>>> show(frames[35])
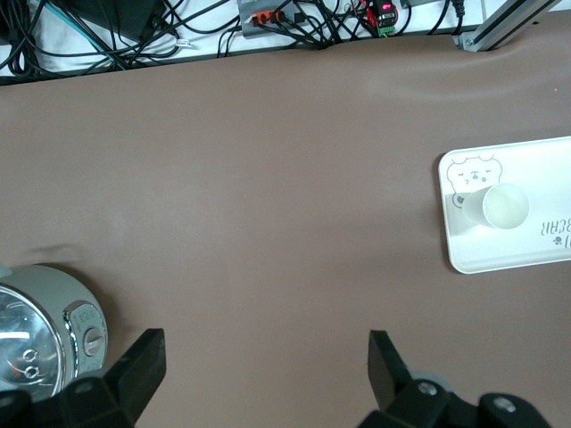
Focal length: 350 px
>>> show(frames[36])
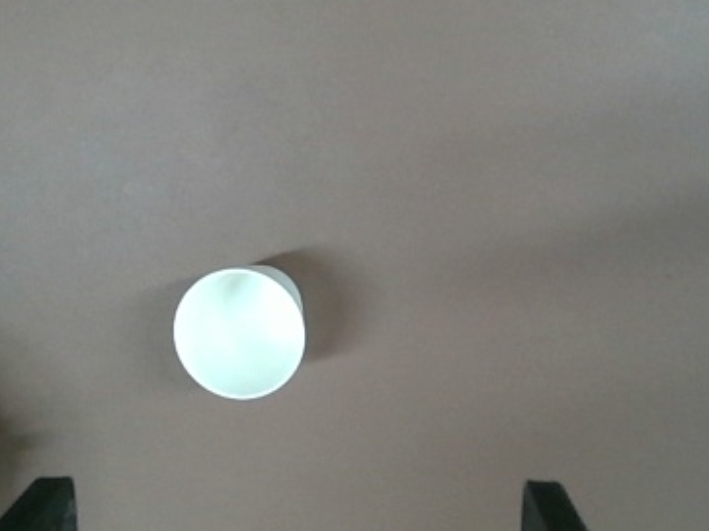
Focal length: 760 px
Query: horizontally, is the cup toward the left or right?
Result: left
